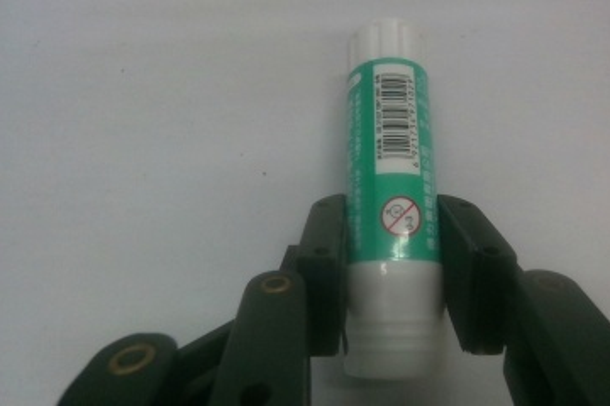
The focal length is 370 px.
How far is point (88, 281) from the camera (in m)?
0.10
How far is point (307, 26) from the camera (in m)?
0.13
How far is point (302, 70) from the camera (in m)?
0.13
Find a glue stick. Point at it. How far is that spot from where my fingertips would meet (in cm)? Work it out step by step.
Where the fingertips would meet: at (389, 224), depth: about 11.2 cm
Glue stick: at (393, 329), depth: about 7.2 cm
Forward = object depth - fingertip depth = 7.2 - 11.2 = -4.0 cm
Right of the fingertips: about -0.3 cm
Down from the fingertips: about 1.8 cm
Total distance = sqrt(forward^2 + right^2 + down^2) = sqrt((-4.0)^2 + (-0.3)^2 + 1.8^2) = 4.4 cm
